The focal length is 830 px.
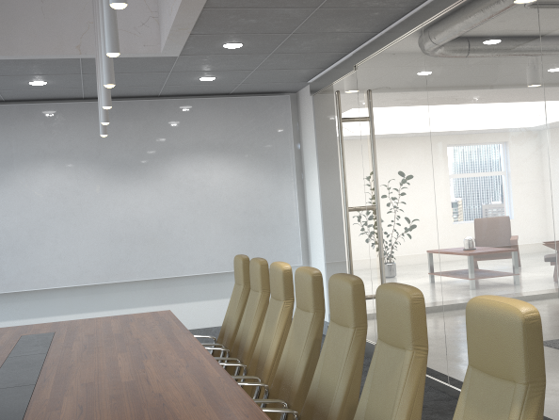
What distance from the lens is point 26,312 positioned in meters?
11.5

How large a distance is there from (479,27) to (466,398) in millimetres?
4106

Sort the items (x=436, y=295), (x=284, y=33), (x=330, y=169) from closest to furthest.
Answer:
(x=436, y=295), (x=284, y=33), (x=330, y=169)

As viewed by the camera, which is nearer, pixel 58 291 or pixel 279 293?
pixel 279 293

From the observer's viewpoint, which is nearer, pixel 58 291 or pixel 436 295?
pixel 436 295

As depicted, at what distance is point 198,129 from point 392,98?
4.18m

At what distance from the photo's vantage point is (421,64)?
7556mm

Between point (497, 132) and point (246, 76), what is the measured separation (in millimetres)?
5017

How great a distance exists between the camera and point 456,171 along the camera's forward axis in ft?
22.8

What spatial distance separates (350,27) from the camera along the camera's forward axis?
8131 mm

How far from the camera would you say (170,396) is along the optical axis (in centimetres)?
412

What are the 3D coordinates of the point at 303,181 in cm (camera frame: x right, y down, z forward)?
(36, -42, 1230)

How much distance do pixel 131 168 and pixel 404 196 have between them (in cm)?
474

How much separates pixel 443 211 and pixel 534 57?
2010 millimetres

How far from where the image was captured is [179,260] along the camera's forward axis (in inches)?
462

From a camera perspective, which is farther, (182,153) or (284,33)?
(182,153)

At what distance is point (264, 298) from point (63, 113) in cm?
602

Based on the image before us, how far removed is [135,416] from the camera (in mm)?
3766

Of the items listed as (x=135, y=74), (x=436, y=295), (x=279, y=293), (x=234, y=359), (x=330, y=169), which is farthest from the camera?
(x=330, y=169)

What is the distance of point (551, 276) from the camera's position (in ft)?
18.3

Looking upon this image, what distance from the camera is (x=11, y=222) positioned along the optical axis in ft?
37.1

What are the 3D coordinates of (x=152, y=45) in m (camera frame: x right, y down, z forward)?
(-1.30, -1.69, 8.74)

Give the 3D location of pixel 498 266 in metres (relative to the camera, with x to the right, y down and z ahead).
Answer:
(1.69, 0.44, 6.34)
